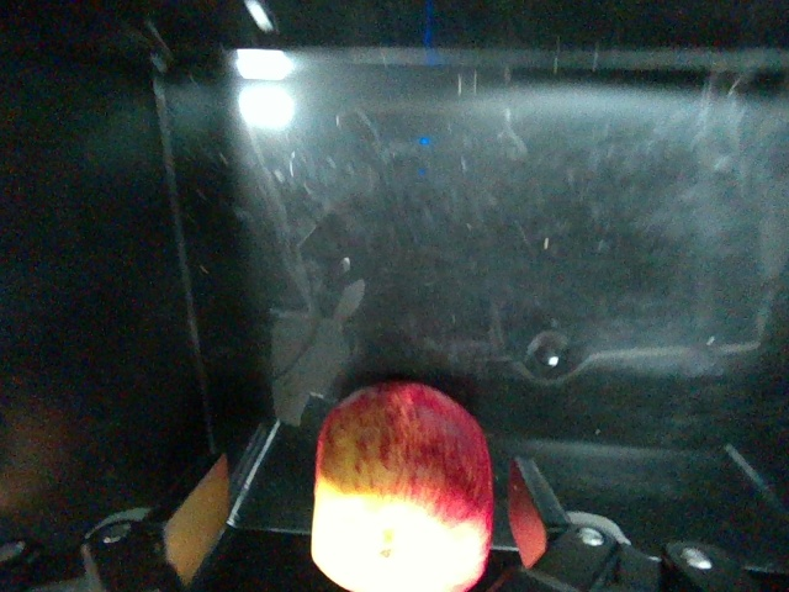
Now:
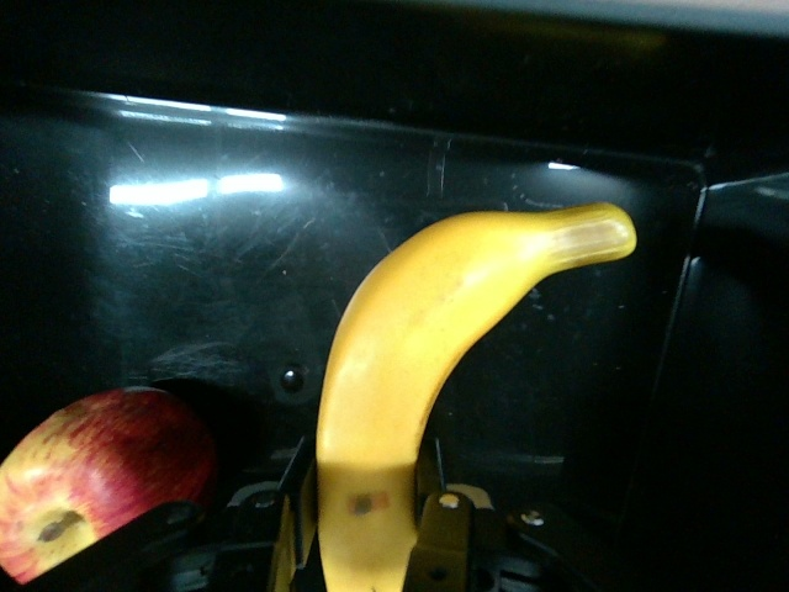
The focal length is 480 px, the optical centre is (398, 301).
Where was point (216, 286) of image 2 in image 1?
[458, 264]
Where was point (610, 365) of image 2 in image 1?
out of view
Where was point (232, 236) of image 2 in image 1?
[479, 205]
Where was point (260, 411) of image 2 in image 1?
[506, 389]
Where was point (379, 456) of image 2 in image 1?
out of view
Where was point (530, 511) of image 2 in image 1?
on the gripper
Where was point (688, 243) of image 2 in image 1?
out of view
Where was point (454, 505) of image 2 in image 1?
on the gripper
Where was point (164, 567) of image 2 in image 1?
on the gripper
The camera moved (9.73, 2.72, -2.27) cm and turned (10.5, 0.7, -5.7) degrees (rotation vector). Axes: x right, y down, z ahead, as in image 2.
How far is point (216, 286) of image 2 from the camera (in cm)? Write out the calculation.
Match in image 1: (458, 264)
Lens distortion: small
Corrected for the turn = (458, 264) rotated by (-10.5, -0.7, 5.7) degrees = (451, 358)
Disparity in x = 451 − 216 = 235 px
Pixels from centre = 451 − 398 = 53 px
Depth = (focal length × move right − pixels from centre × move ahead) ÷ disparity = (480 × 9.73 − 53 × (-2.27)) ÷ 235 = (4670.4 − (-120.31)) ÷ 235 = 4790.71 ÷ 235 = 20.4 cm
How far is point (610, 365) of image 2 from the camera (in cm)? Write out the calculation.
Match in image 1: out of view, so can't triangulate
Depth ≈ 19.3 cm
